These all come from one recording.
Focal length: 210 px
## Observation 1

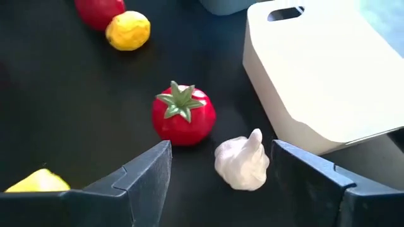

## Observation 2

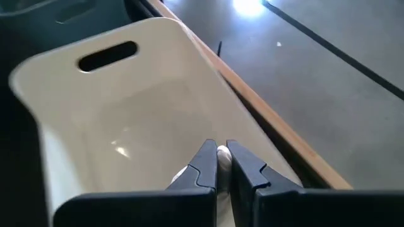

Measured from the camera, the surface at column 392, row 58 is 1352 millimeters away.
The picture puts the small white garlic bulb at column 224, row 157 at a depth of 87 millimeters.
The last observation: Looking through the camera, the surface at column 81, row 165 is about 191 millimeters away.
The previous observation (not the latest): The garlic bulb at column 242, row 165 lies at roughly 198 millimeters from the camera.
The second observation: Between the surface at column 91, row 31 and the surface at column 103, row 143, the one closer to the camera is the surface at column 103, row 143.
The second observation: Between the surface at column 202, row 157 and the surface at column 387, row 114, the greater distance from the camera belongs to the surface at column 387, row 114.
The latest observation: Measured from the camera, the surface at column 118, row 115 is 223 millimeters away.
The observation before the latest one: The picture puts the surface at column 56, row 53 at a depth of 312 millimeters.
